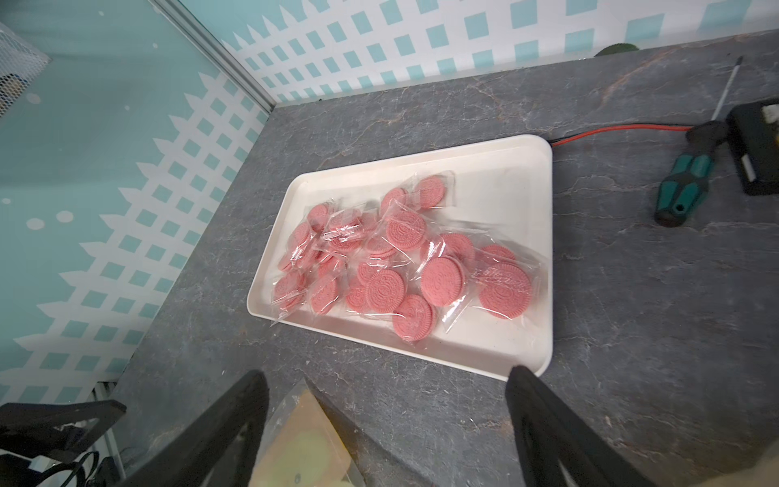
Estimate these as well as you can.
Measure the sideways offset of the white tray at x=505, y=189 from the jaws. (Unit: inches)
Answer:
Roughly 5.2 in right.
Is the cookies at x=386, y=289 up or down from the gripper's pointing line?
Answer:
You'd move down.
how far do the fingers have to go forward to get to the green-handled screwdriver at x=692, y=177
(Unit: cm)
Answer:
Estimated 14.4 cm.
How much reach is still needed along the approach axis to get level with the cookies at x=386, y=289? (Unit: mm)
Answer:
178 mm forward.
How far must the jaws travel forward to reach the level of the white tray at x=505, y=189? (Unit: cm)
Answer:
Estimated 22.7 cm.
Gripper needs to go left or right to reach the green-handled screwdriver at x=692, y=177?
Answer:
The green-handled screwdriver at x=692, y=177? right.
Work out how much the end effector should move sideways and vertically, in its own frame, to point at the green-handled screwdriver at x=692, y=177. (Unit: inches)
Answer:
You'd move 9.3 in right and 1.3 in up.
